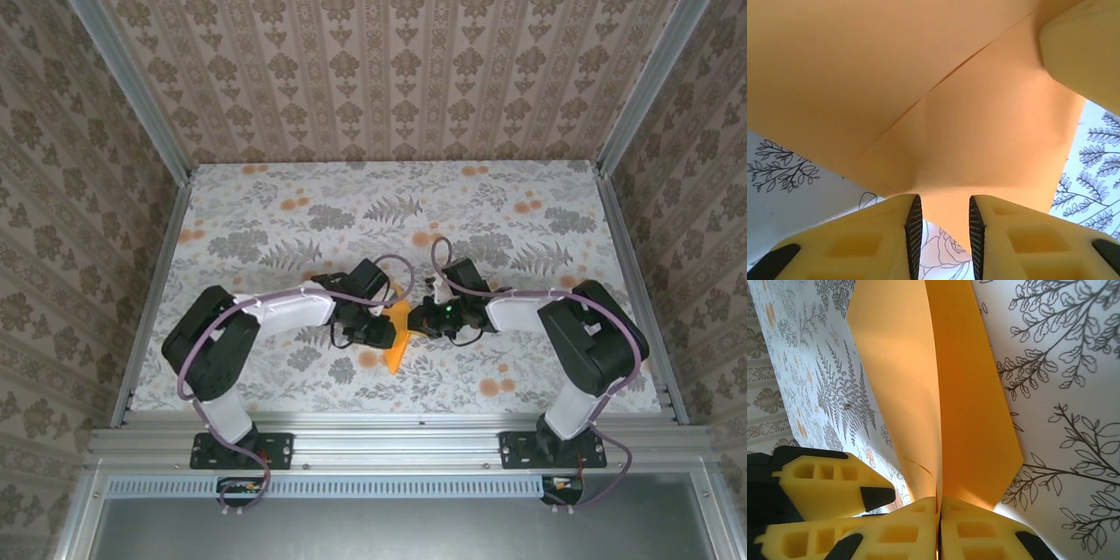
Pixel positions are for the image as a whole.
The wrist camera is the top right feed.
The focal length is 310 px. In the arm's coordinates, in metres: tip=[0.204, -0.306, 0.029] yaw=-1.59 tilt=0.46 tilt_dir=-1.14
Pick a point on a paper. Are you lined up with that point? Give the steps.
Paper: at (945, 166)
Where the gripper would land: (929, 186)
Offset right in the picture ≈ 0.006 m
Offset up in the picture ≈ 0.006 m
Picture right, in the arm's axes = (cos(yaw), sin(yaw)) = (cos(-1.59), sin(-1.59)) = (-0.019, -1.000)
Picture up, in the arm's axes = (-sin(yaw), cos(yaw)) = (1.000, -0.019)
Move = offset right × picture right + offset up × picture up = 0.006 × (-0.019, -1.000) + 0.006 × (1.000, -0.019) = (0.006, -0.006) m
Goal = tip + move = (0.204, -0.306) + (0.006, -0.006) = (0.210, -0.312) m
Distance to move = √(0.006² + (-0.006)²) = 0.008 m
Lined up (within 0.02 m)? 0.008 < 0.02, so yes
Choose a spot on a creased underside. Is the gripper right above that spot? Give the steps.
Creased underside: at (880, 20)
Where the gripper would land: (929, 186)
Offset right in the picture ≈ -0.013 m
Offset up in the picture ≈ 0.055 m
Picture right, in the arm's axes = (cos(yaw), sin(yaw)) = (cos(-1.59), sin(-1.59)) = (-0.019, -1.000)
Picture up, in the arm's axes = (-sin(yaw), cos(yaw)) = (1.000, -0.019)
Move = offset right × picture right + offset up × picture up = -0.013 × (-0.019, -1.000) + 0.055 × (1.000, -0.019) = (0.055, 0.012) m
Goal = tip + move = (0.204, -0.306) + (0.055, 0.012) = (0.259, -0.294) m
Distance to move = √(0.055² + 0.012²) = 0.056 m
Lined up (within 0.02 m)? 0.056 ≥ 0.02, so no
